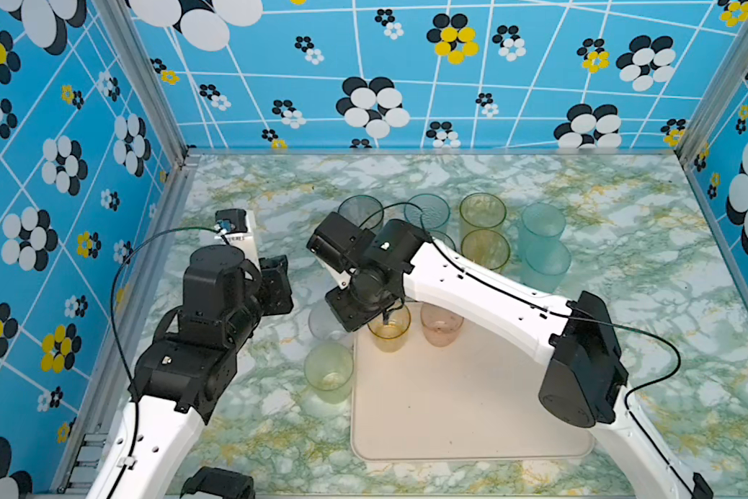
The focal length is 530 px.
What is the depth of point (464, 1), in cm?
99.3
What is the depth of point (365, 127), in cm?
122.5
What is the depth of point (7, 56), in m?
0.738
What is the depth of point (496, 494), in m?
0.791
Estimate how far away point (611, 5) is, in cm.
99.5
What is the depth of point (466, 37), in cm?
105.1
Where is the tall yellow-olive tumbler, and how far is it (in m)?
(480, 206), 0.976 m
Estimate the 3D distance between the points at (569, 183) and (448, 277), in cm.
68.0
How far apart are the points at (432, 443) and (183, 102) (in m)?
0.860
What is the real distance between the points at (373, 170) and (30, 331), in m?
0.693
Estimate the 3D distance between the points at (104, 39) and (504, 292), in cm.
86.8
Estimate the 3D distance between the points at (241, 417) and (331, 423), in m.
0.147
